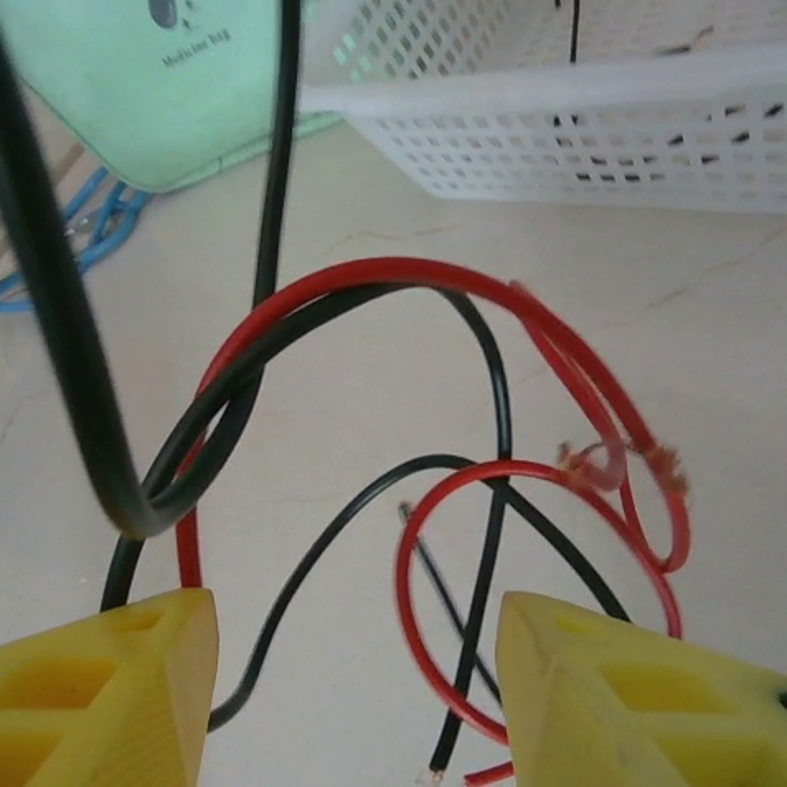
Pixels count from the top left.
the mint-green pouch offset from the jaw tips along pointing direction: 0.406 meters
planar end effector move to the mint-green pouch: left 0.131 meters; up 0.063 meters
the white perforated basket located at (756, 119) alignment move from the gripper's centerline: right 0.126 meters; up 0.058 meters
